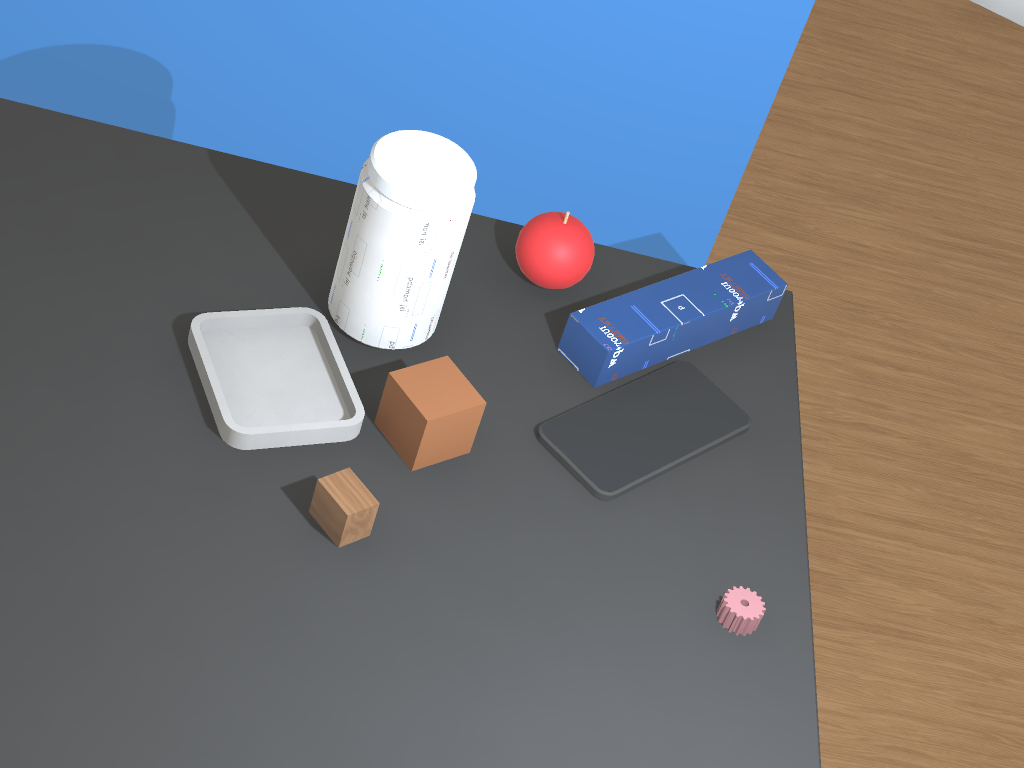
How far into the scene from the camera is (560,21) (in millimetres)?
1865

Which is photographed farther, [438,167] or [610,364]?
[610,364]

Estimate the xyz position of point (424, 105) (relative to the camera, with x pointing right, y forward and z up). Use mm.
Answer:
(-84, 1937, 266)

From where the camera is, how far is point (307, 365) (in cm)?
141.6

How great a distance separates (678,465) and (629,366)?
9.4 centimetres

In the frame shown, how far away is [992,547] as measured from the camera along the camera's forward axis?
285.4cm

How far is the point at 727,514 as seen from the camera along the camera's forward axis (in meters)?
1.419

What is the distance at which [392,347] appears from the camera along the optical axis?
144.5cm

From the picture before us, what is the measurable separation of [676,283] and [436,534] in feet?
1.035

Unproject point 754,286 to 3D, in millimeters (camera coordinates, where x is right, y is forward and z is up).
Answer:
(186, 1553, 75)

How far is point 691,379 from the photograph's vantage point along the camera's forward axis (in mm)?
1502

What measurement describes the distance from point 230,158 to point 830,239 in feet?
6.164

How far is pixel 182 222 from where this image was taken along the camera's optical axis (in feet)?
4.912

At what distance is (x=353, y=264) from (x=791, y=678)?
1.352 feet

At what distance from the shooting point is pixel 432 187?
4.474 feet

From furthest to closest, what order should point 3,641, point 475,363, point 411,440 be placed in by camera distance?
1. point 475,363
2. point 411,440
3. point 3,641

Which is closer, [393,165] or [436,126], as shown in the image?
[393,165]
